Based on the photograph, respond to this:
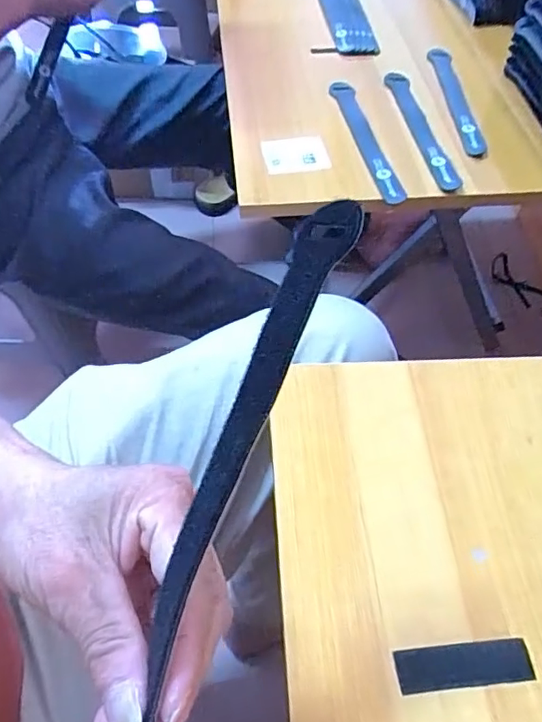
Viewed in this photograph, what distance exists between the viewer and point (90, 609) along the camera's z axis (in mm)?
195

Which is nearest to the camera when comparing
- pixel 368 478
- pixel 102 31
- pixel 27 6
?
pixel 368 478

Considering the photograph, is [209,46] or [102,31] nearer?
[102,31]

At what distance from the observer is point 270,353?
7.12 inches

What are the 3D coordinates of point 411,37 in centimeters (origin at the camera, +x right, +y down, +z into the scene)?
(22.8, -52.5, 87.4)

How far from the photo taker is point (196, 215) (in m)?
1.201

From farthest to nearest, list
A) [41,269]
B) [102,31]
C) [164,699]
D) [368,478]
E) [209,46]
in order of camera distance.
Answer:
[209,46]
[102,31]
[41,269]
[368,478]
[164,699]

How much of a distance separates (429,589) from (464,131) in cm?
45.2

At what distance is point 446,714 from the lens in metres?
0.263

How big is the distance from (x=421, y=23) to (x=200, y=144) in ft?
1.330

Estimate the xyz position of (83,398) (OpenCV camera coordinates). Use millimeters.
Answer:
(-138, 27, 397)

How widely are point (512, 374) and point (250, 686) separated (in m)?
0.547

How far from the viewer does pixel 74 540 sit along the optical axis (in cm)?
20.6

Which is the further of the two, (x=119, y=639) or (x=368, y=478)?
(x=368, y=478)

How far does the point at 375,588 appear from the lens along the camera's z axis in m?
0.296

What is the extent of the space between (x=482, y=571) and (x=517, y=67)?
0.560 m

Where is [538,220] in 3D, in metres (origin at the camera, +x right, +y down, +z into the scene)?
(0.533, -0.281, 1.074)

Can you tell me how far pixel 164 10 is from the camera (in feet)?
4.753

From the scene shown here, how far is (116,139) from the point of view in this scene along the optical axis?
2.856ft

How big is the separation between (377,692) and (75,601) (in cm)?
16.2

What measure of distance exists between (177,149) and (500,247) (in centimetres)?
67.6

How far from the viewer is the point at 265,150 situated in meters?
0.506

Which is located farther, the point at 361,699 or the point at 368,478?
the point at 368,478
